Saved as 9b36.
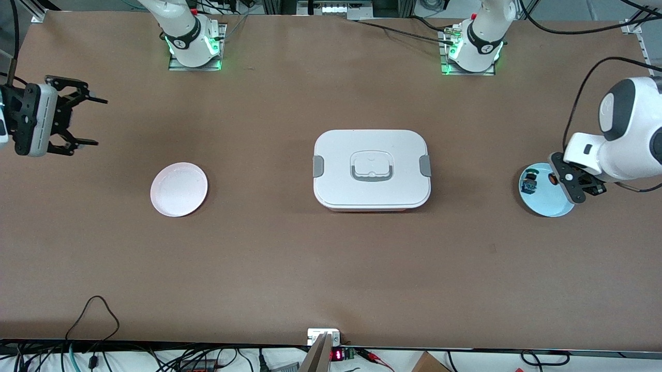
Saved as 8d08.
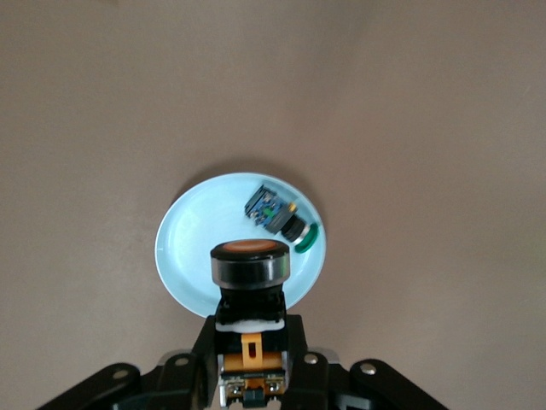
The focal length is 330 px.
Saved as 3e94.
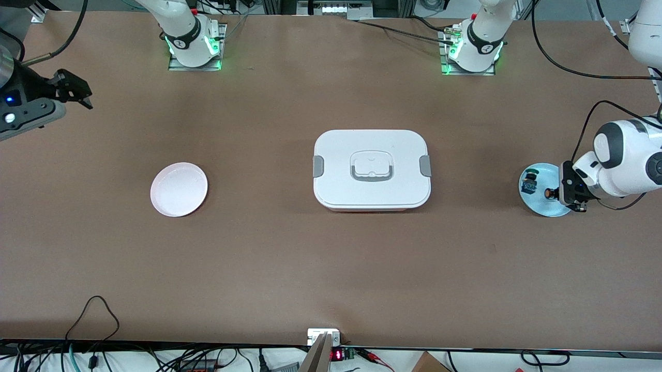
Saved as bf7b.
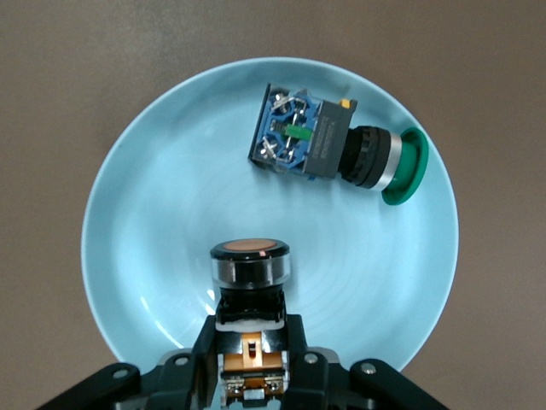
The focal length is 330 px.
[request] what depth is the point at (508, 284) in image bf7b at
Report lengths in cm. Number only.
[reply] 20.3
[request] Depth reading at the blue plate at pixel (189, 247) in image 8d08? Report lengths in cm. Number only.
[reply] 36.8
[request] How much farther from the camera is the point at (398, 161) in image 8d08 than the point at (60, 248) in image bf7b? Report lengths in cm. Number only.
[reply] 20.2
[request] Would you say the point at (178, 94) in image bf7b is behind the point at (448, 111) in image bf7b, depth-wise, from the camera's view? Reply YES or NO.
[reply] NO
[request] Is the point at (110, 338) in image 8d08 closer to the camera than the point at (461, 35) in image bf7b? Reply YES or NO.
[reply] NO
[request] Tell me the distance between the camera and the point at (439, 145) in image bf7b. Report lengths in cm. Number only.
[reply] 18.4
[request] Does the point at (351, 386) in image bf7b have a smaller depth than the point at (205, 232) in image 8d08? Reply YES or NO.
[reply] YES
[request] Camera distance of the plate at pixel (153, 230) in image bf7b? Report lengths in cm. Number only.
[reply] 16.7
